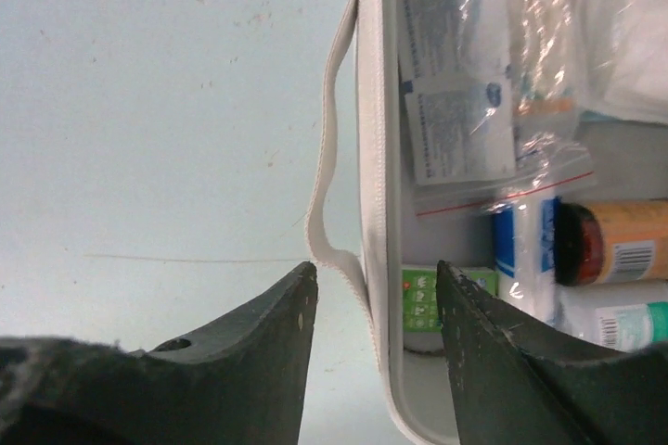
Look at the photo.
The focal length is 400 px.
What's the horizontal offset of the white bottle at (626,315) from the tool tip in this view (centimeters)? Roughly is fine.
Right by 13 cm
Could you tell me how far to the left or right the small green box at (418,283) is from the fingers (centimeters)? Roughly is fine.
Right by 2 cm
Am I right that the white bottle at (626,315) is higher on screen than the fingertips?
No
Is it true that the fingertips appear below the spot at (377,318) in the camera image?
No
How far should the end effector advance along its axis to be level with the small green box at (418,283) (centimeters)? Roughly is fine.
3 cm
